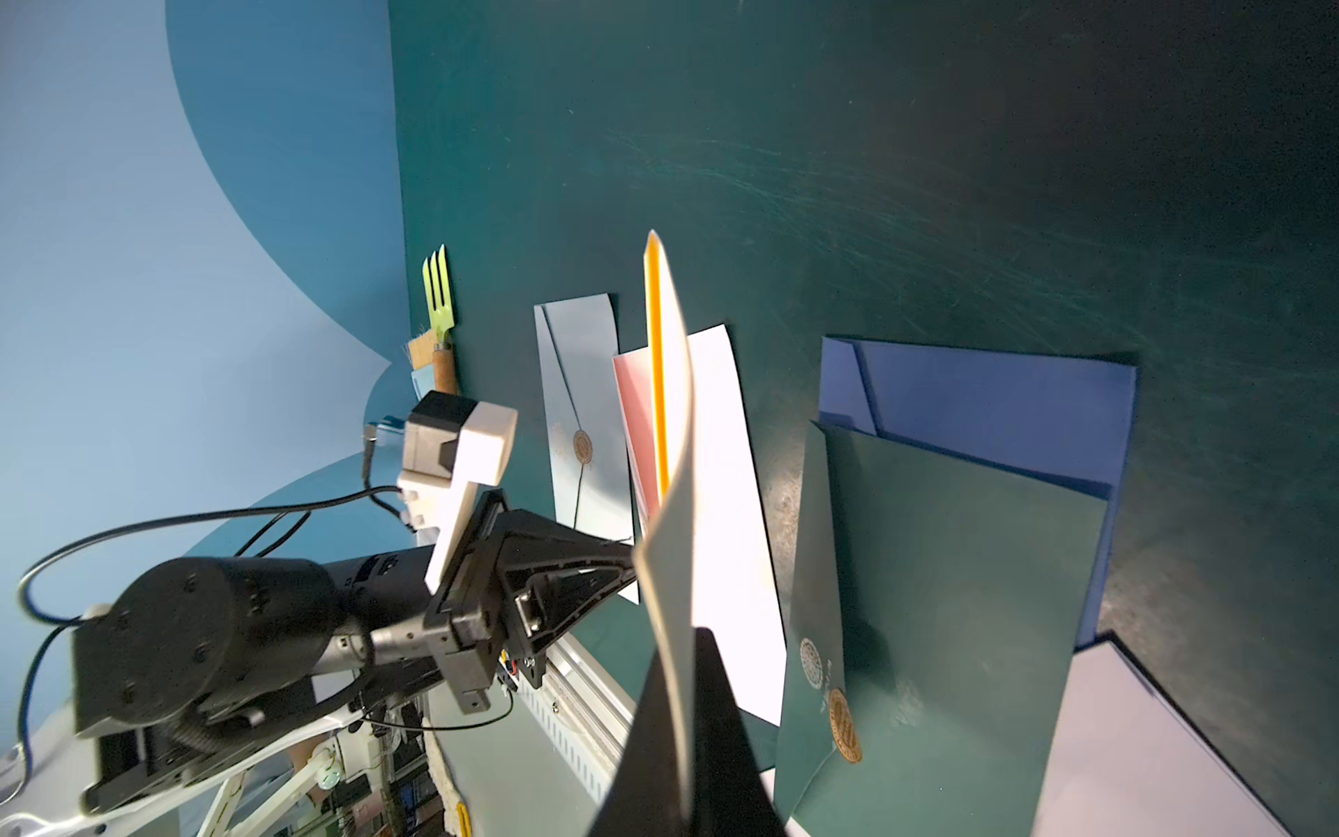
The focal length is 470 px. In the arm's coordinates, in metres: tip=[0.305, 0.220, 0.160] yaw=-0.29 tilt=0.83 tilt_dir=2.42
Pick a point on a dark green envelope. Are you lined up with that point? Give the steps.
Dark green envelope: pixel (964, 545)
Spot straight below the gripper: (920, 482)
Error right in the image ≈ 0.017 m
Error up in the image ≈ -0.020 m
Image right, in the arm's axes = (cos(yaw), sin(yaw)) = (cos(-0.29), sin(-0.29)) = (0.958, -0.286)
Image up, in the arm's axes = (-sin(yaw), cos(yaw)) = (0.286, 0.958)
Move = error right * image right + error up * image up = 0.017 * (0.958, -0.286) + (-0.020) * (0.286, 0.958) = (0.011, -0.024) m
Goal = tip + move = (0.305, 0.220) + (0.011, -0.024) = (0.316, 0.196) m
Length of the move = sqrt(0.011^2 + (-0.024)^2) = 0.026 m
Lined up (within 0.02 m)? 0.026 >= 0.02, so no
